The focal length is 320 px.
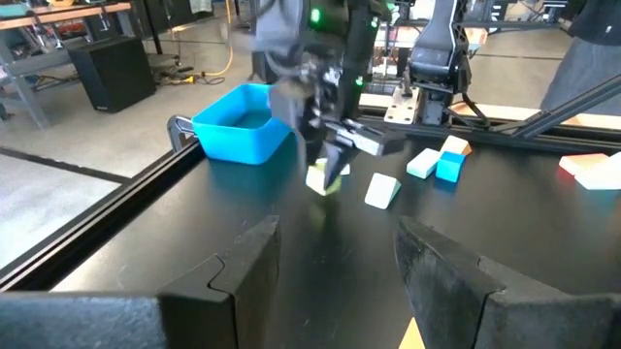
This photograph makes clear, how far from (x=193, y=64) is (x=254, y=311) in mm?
4430

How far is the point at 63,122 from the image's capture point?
114.52 inches

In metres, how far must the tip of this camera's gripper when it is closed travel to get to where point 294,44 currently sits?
0.212

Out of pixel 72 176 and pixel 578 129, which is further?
pixel 72 176

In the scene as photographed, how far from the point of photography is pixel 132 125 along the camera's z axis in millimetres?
2798

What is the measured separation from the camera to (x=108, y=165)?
2.244 metres

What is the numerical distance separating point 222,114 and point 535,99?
3.131 meters

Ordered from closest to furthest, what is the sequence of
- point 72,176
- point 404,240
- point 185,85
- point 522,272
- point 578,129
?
point 404,240
point 522,272
point 578,129
point 72,176
point 185,85

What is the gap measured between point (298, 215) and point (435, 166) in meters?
0.216

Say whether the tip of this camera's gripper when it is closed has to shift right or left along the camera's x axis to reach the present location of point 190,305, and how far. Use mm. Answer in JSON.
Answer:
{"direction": "left", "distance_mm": 26}

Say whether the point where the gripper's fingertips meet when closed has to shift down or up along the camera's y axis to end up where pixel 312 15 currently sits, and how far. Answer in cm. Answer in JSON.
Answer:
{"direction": "up", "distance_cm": 15.5}

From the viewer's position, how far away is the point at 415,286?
3.50 inches

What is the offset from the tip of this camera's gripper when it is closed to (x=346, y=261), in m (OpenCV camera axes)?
(0.026, 0.070, 0.222)

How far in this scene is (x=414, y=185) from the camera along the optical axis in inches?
17.09

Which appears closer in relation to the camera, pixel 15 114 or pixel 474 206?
pixel 474 206

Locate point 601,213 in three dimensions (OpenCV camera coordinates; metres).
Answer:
(0.345, 0.044, 0.372)

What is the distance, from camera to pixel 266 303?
8.2 cm

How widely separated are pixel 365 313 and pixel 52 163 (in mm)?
2838

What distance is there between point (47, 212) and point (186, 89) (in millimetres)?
2032

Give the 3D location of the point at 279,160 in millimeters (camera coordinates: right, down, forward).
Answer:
(-52, -27, 503)

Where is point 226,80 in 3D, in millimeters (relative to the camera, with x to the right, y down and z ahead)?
(-984, -1100, 3582)

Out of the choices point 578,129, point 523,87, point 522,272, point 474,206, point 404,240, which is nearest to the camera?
point 404,240

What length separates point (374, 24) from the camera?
12.27 inches

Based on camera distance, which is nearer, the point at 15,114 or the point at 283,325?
the point at 283,325

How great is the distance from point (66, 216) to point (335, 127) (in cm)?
207.1

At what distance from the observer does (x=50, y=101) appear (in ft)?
11.015

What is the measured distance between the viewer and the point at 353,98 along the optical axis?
33.4 cm
